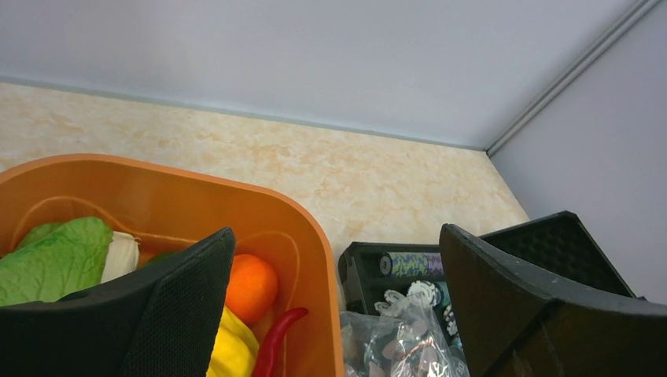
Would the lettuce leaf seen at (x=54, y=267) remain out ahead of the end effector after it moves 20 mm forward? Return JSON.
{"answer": true}

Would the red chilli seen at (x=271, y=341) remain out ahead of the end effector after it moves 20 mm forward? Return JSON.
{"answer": false}

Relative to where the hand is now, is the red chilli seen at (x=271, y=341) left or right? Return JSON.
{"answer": "left"}

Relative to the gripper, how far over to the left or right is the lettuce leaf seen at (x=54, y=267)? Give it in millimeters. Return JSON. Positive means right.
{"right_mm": -210}

